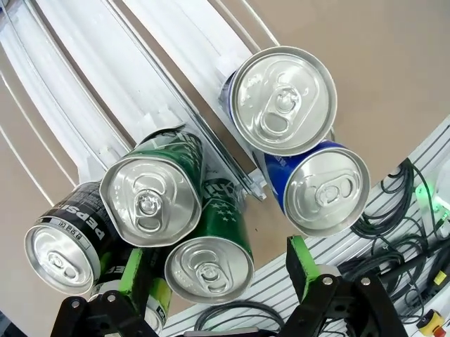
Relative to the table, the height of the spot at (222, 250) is 13.4 centimetres.
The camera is 25.1 centimetres above the table.
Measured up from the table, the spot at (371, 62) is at 0.0 centimetres.
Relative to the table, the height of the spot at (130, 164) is 13.4 centimetres.
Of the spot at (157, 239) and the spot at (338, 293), the spot at (338, 293) is higher.
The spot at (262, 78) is 13.6 centimetres above the table.
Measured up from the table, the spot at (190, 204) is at 13.5 centimetres.
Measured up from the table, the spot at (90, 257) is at 13.6 centimetres.
